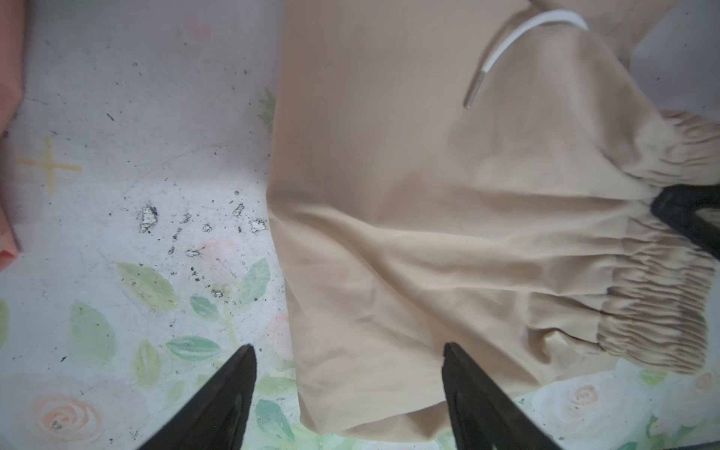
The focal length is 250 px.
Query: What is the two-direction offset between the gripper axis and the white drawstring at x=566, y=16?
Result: 0.121 meters right, 0.118 meters up
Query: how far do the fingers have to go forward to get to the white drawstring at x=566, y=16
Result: approximately 0.108 meters
